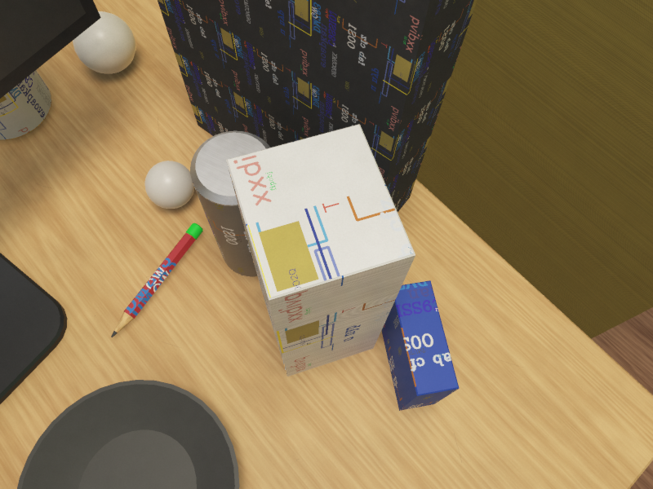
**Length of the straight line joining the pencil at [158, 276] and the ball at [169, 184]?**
approx. 2.9 inches

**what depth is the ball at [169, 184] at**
approx. 17.3 inches

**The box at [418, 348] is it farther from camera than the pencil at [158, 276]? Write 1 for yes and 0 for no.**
0

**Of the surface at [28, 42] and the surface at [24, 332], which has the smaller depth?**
the surface at [28, 42]

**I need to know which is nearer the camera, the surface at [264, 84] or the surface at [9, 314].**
the surface at [264, 84]

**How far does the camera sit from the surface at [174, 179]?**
approx. 17.3 inches

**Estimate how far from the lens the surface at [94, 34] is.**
approx. 18.9 inches

